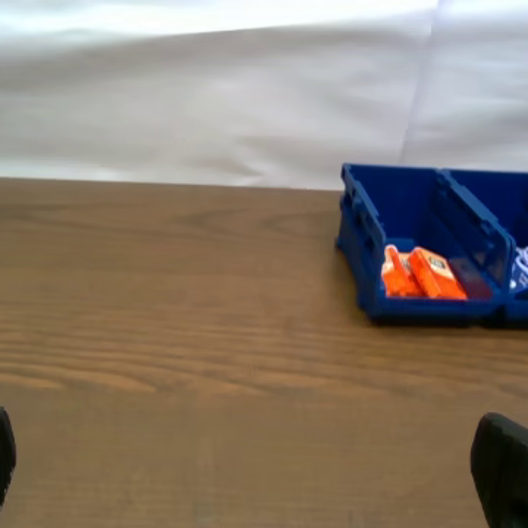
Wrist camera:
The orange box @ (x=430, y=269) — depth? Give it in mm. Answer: ~388 mm
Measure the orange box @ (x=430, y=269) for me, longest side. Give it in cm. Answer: ~4.8 cm
